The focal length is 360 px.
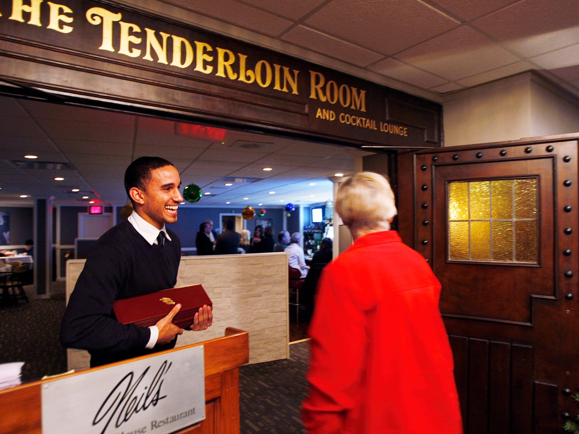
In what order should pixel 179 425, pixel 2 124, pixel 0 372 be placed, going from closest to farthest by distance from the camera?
1. pixel 0 372
2. pixel 179 425
3. pixel 2 124

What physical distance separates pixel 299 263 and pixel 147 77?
5495 mm

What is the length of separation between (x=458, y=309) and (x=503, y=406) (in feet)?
2.21

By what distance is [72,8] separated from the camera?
1.57 meters

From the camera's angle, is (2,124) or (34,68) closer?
(34,68)

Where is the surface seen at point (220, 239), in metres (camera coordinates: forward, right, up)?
(6.39, -1.20, -0.39)

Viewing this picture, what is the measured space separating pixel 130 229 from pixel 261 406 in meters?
2.30

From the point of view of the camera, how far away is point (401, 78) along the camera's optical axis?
2.78 metres

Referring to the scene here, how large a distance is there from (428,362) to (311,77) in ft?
6.12

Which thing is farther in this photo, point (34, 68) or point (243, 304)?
point (243, 304)

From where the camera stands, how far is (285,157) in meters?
5.73

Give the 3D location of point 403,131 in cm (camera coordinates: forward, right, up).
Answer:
(283, 91, 68)

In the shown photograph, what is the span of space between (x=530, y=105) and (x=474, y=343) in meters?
1.85

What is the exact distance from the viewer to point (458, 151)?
256 cm

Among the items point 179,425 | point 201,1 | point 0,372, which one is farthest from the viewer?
point 201,1

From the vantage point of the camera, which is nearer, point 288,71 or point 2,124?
point 288,71

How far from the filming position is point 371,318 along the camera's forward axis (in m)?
1.05

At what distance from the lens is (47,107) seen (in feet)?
10.9

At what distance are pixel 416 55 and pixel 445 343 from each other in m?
2.00

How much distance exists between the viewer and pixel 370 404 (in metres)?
1.03

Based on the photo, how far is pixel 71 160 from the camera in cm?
583

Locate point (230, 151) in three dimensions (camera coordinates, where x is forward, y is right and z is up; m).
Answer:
(5.26, -0.85, 0.95)

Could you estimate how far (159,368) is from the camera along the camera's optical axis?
1060 millimetres
